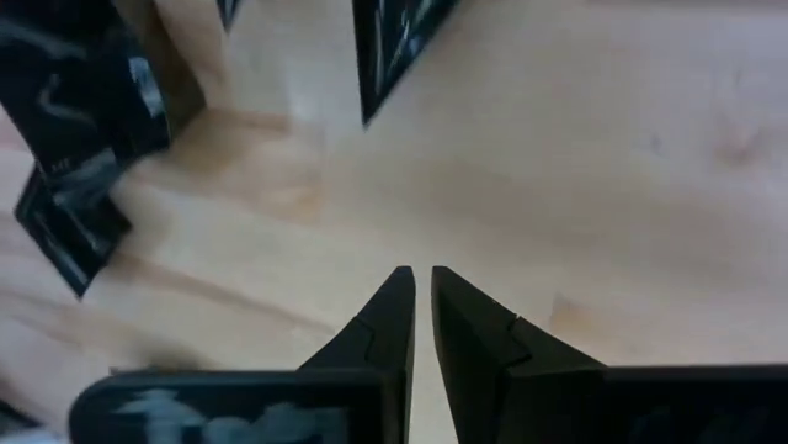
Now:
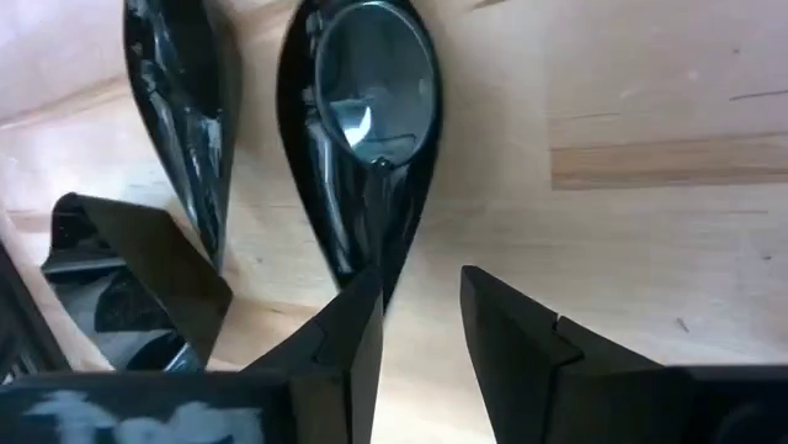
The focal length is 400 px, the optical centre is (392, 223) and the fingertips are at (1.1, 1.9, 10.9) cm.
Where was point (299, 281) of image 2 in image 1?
[295, 87]
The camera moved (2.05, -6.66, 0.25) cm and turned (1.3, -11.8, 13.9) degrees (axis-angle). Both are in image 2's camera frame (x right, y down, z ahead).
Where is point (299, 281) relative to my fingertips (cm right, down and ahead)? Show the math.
In image 1: (295, 87)
Lens distortion: small
Without the rotation = (295, 87) rotated by (-1.3, 11.8, -13.9) degrees = (352, 118)
Shift in y = 118 − 281 = -163 px
Pixels from centre = 118 − 223 = -105 px
Depth = (focal length × move down − pixels from centre × move ahead) ÷ shift = (400 × (-6.66) − (-105) × 0.25) ÷ (-163) = (-2664 − (-26.25)) ÷ (-163) = -2637.75 ÷ (-163) = 16.2 cm
Right of the camera = (x − centre x) × depth ÷ focal length = (299 − 392) × 16.2 ÷ 400 = -3.8 cm
Down from the camera = (y − centre y) × depth ÷ focal length = (281 − 223) × 16.2 ÷ 400 = 2.3 cm
From the fingertips = (right, down, depth) − fingertips = (-3.8, 2.3, 16.2) − (1.1, 1.9, 10.9) = (-4.9, 0.4, 5.3) cm
Between the fingers? no
